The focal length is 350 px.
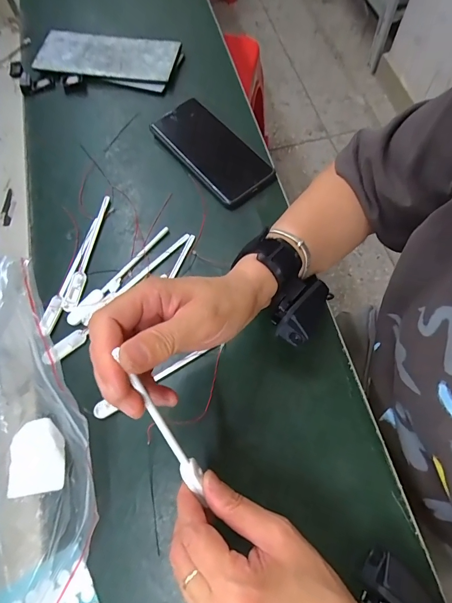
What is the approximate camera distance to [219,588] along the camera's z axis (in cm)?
19.8

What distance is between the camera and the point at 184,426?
1.049 ft

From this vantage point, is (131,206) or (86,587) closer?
(86,587)

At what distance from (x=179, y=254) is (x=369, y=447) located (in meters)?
0.267

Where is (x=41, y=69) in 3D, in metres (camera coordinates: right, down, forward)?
(-0.261, -0.327, 0.499)

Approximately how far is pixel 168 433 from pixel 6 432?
0.199 metres

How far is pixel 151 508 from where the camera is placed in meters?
0.299

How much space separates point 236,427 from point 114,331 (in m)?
0.176

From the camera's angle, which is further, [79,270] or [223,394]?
[79,270]

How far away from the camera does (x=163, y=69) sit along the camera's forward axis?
487 mm

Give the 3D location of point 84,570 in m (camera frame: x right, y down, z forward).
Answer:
(-0.115, 0.217, 0.286)

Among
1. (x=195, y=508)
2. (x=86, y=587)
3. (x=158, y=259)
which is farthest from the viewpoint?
(x=158, y=259)

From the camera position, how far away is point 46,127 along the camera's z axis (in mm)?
467

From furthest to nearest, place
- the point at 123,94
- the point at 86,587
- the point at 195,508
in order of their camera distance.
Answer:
the point at 123,94, the point at 86,587, the point at 195,508

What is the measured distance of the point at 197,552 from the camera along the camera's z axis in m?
0.210

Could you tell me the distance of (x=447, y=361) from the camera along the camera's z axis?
0.857 feet

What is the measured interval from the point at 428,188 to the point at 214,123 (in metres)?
0.278

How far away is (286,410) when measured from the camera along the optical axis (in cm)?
33.2

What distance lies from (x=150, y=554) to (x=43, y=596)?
0.086 meters

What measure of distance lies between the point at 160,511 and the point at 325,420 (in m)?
0.164

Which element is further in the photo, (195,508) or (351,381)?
(351,381)

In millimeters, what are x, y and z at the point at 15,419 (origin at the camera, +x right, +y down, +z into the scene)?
(-196, 110, 328)

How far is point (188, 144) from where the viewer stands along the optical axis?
43.6 centimetres
